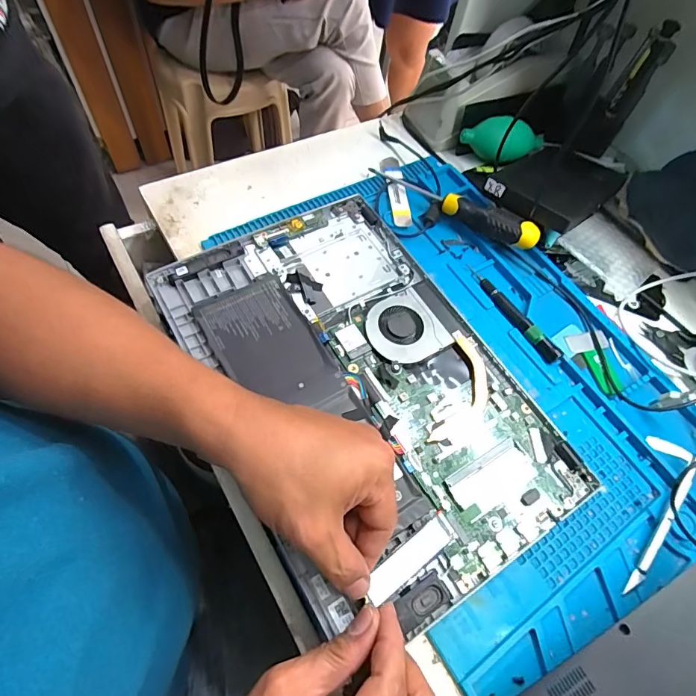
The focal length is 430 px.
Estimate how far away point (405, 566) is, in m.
0.29
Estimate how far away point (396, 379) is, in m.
0.36
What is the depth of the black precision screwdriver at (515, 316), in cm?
43.0
